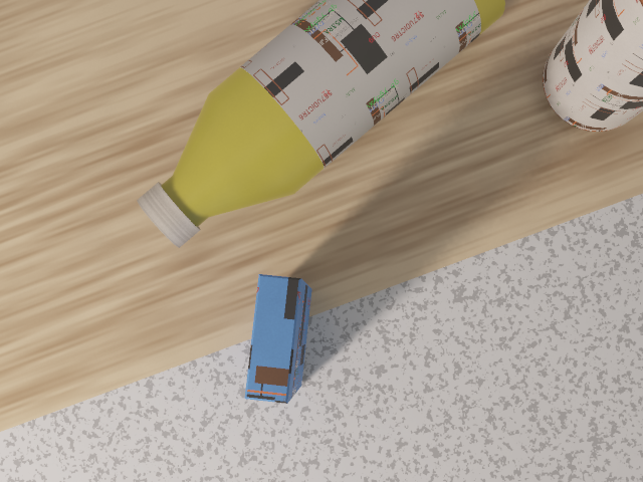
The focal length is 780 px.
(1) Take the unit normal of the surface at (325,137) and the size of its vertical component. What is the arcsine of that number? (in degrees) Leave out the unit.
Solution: 38
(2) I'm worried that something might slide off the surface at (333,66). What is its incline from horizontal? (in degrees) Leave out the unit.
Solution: 9
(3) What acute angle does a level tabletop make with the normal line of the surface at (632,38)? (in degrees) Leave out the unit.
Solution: 0
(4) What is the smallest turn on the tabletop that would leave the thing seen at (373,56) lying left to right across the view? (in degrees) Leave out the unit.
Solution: 41
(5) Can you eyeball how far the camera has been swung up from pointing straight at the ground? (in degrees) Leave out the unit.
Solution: 6
